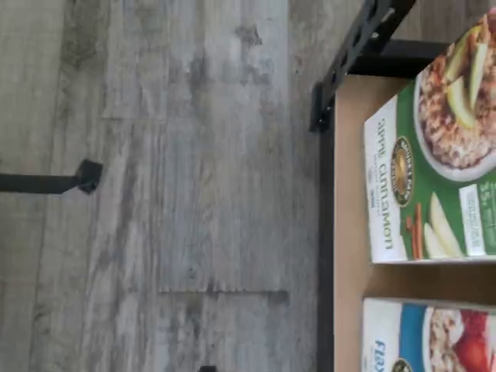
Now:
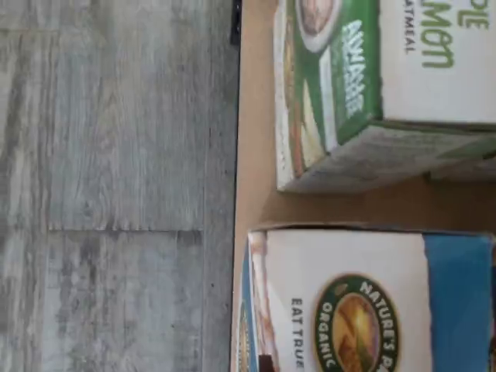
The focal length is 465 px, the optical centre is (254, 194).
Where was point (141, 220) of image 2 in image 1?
[237, 282]
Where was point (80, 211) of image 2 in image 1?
[185, 275]
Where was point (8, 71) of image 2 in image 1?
[123, 154]
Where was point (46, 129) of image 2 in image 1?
[156, 203]
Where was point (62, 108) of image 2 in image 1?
[169, 185]
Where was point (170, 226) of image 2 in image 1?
[262, 288]
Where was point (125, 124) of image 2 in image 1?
[222, 199]
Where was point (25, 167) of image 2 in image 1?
[138, 236]
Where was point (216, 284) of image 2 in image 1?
[303, 339]
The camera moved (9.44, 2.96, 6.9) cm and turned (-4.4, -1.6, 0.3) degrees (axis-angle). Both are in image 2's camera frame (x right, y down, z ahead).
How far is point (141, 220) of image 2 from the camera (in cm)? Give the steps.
Match in image 1: (237, 282)
Lens distortion: small
With the camera's turn undone = (237, 282) rotated by (4.4, 1.6, -0.3) degrees = (250, 245)
Disparity in x = 250 - 141 = 109 px
Pixels from centre = 250 - 254 = -4 px
Depth = (focal length * move right - pixels from centre * move ahead) / disparity = (465 * 9.44 - (-4) * 6.9) / 109 = (4389.6 - (-27.6)) / 109 = 4417.2 / 109 = 40.5 cm
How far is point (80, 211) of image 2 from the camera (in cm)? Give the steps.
Match in image 1: (185, 275)
Lens distortion: small
With the camera's turn undone = (185, 275) rotated by (4.4, 1.6, -0.3) degrees = (199, 239)
Disparity in x = 199 - 80 = 119 px
Pixels from centre = 199 - 254 = -55 px
Depth = (focal length * move right - pixels from centre * move ahead) / disparity = (465 * 9.44 - (-55) * 6.9) / 119 = (4389.6 - (-379.5)) / 119 = 4769.1 / 119 = 40.1 cm
